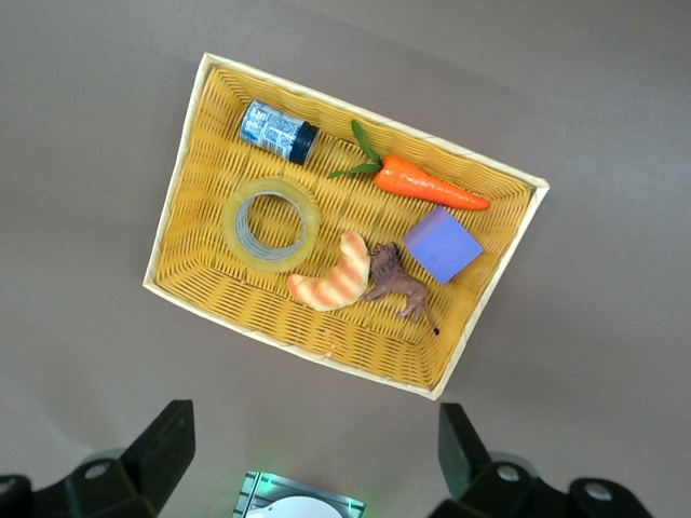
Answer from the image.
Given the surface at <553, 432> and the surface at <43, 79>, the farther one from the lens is the surface at <553, 432>.
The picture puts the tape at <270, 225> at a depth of 53 centimeters.
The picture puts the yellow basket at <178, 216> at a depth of 49 centimeters.
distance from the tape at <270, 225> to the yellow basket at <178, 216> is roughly 11 centimeters
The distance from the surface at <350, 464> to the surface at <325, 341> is 24 centimeters.
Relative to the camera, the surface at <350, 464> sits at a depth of 63 centimeters.
